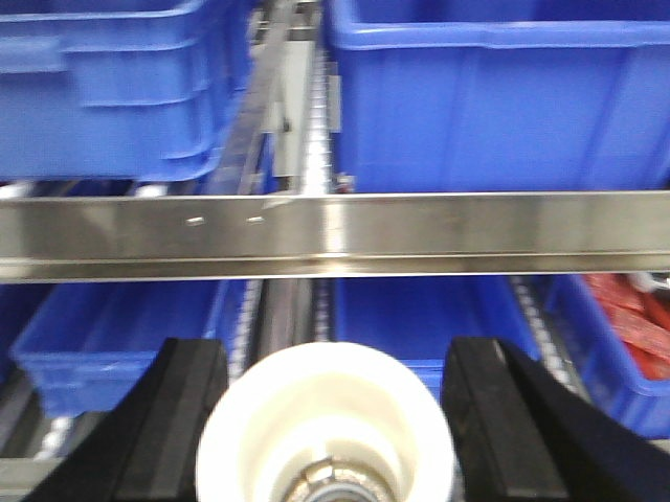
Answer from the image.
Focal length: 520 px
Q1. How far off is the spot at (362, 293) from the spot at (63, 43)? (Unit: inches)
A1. 29.4 inches.

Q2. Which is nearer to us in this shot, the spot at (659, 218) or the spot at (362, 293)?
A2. The spot at (659, 218).

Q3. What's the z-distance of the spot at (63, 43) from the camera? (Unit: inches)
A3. 17.2 inches.

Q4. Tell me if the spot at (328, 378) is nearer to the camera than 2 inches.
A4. Nope.

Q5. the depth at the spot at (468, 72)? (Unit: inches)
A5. 16.9 inches.

